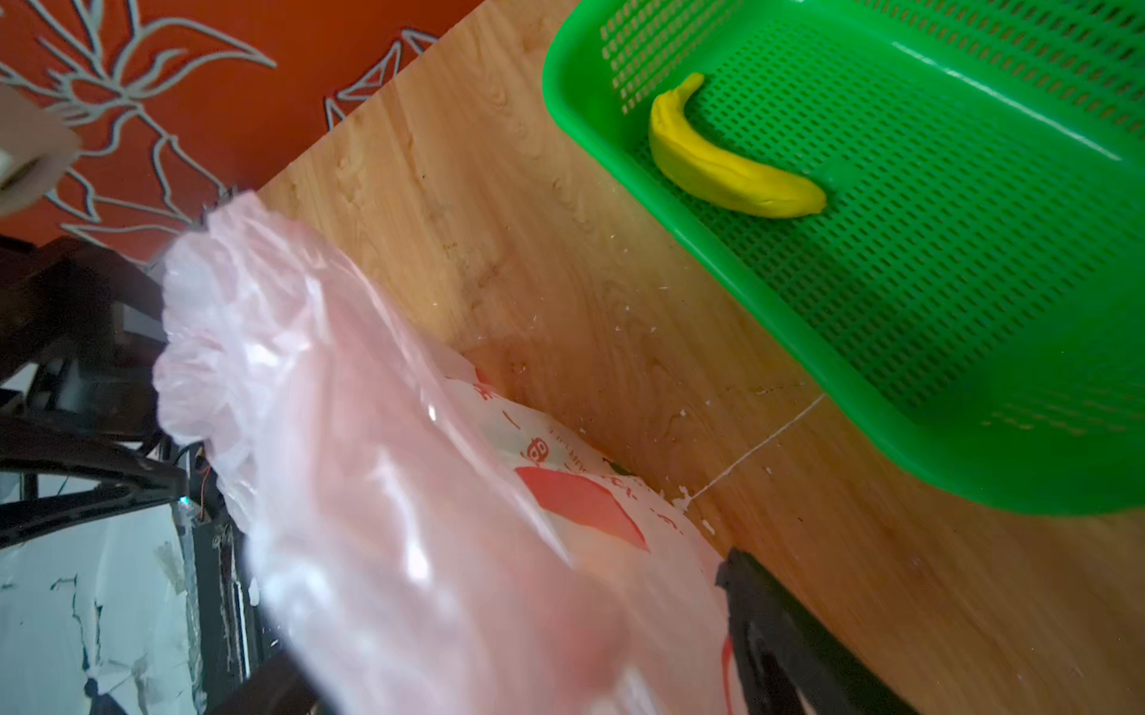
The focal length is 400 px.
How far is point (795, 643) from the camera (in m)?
0.068
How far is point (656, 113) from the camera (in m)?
0.318
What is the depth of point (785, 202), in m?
0.275
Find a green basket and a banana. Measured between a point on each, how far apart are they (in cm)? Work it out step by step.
Green basket: pixel (952, 296), depth ~ 24.7 cm
Banana: pixel (749, 187), depth ~ 27.8 cm
Difference across the image ~ 13.3 cm
Depth difference = 27.8 - 24.7 = 3.1 cm
Total distance = sqrt(difference across the image**2 + depth difference**2) = sqrt(13.3**2 + 3.1**2) = 13.7 cm
